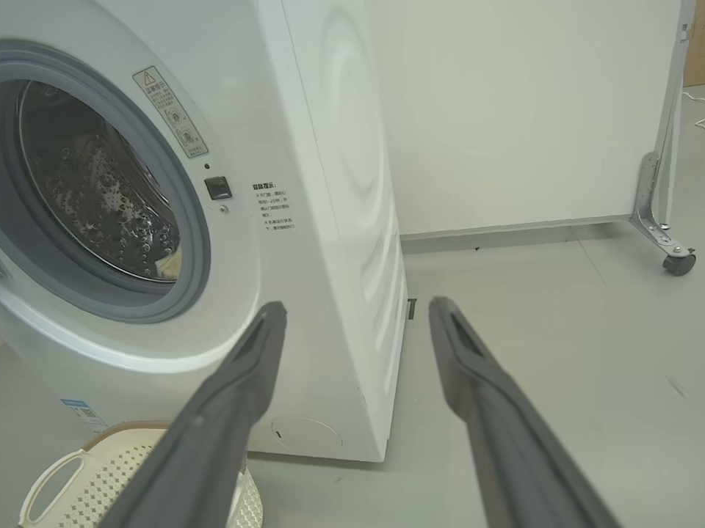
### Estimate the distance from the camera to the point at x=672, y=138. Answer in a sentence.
That's 78.8 cm.

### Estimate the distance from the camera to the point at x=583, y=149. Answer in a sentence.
That's 82.8 cm.

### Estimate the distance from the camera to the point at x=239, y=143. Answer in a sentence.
That's 30.7 cm.

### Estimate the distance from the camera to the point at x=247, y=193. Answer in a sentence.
That's 33.3 cm.

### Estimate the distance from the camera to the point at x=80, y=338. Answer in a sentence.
That's 54.9 cm.

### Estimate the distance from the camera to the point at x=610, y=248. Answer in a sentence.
That's 93.3 cm.

